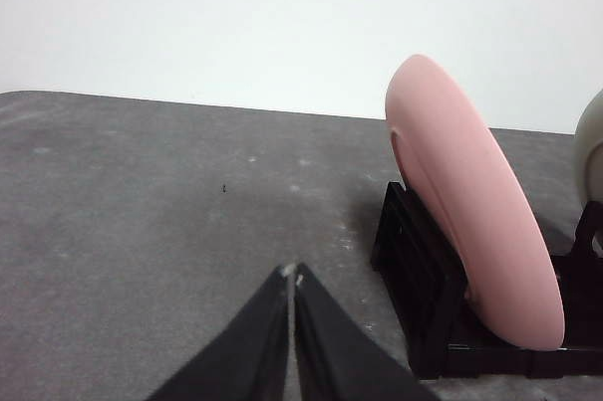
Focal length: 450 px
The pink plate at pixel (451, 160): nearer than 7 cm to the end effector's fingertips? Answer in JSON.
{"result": false}
